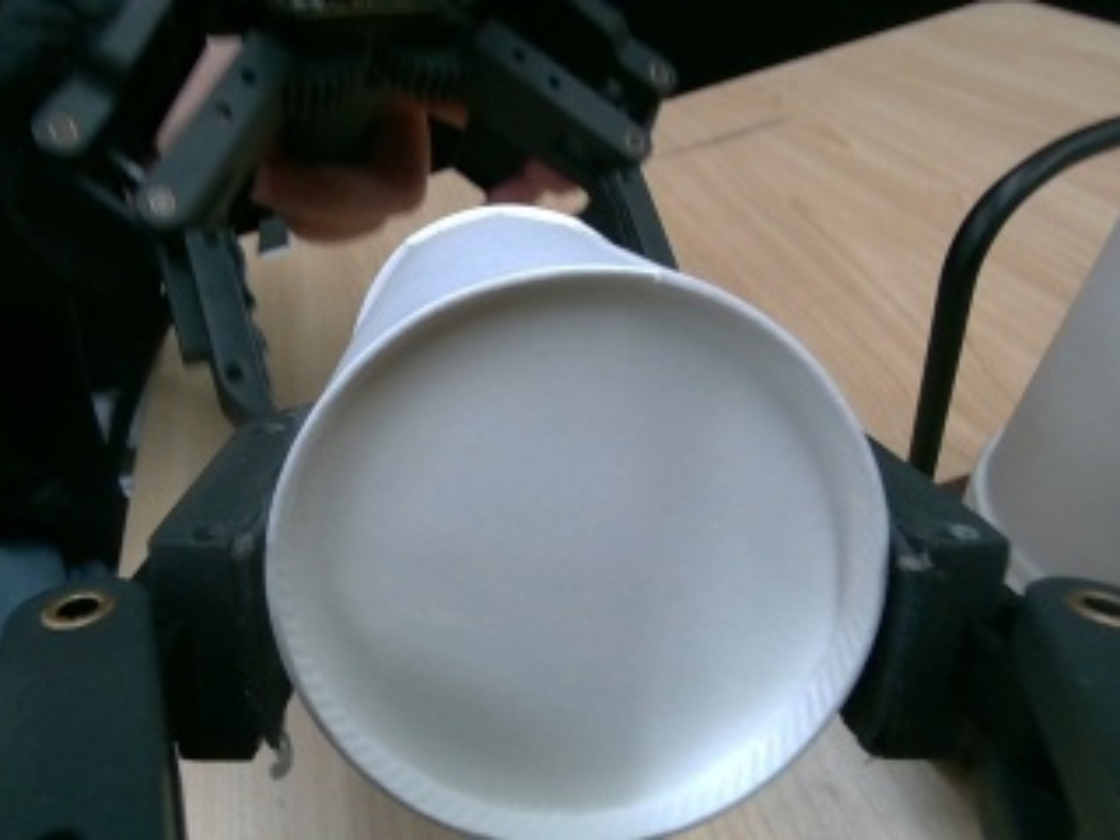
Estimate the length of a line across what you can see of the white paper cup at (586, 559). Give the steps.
True size ≈ 5.4 cm
Edges: (310, 421), (848, 690)
Apparent size = √((848 - 310)² + (690 - 421)²) = 602 px
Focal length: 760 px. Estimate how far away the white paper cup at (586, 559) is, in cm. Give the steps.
Depth = focal length × true size / apparent size = 760 × 5.4 / 602 = 6.8 cm
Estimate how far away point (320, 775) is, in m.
0.22
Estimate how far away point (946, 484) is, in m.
0.24
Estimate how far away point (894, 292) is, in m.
0.32
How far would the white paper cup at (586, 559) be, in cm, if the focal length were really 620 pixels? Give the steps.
Depth = focal length × true size / apparent size = 620 × 5.4 / 602 = 5.6 cm
